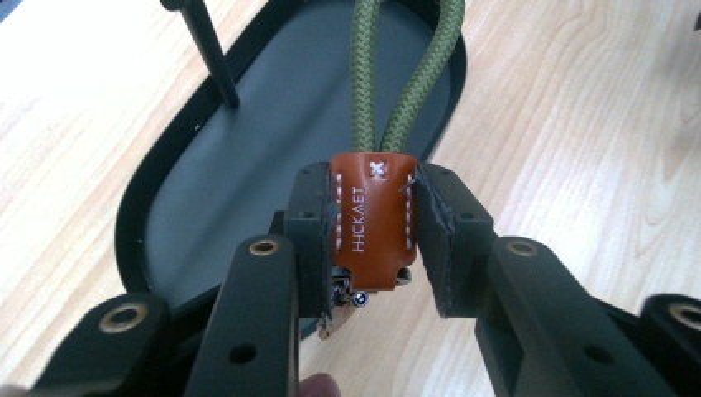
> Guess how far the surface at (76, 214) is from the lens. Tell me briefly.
The camera sees the surface at (76, 214) at a depth of 241 mm.
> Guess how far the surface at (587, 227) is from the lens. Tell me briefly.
The camera sees the surface at (587, 227) at a depth of 275 mm.
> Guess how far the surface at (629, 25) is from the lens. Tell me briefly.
The camera sees the surface at (629, 25) at a depth of 316 mm.
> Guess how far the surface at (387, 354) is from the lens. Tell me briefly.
The camera sees the surface at (387, 354) at a depth of 244 mm.
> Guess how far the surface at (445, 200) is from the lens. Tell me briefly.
The camera sees the surface at (445, 200) at a depth of 85 mm.
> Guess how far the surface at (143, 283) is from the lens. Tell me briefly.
The camera sees the surface at (143, 283) at a depth of 232 mm.
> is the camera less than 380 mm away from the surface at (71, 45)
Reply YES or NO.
YES
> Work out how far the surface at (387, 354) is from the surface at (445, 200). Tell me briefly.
The straight-line distance between the surface at (387, 354) and the surface at (445, 200) is 191 mm.
